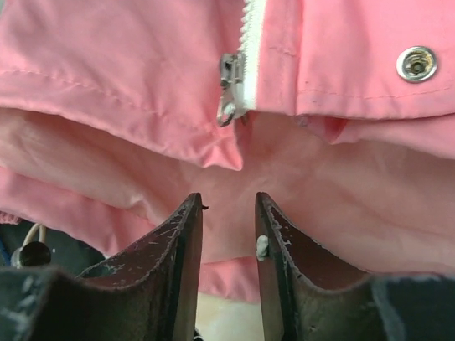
The arm nudges the metal slider located at (226, 92) directly toward the silver snap located at (417, 64). In which image direction does the metal slider located at (226, 92) move, right or left?
Answer: Right.
In a mirror-image copy of the picture, is the silver snap located at (417, 64) farther right than the metal slider located at (226, 92)?
Answer: No.
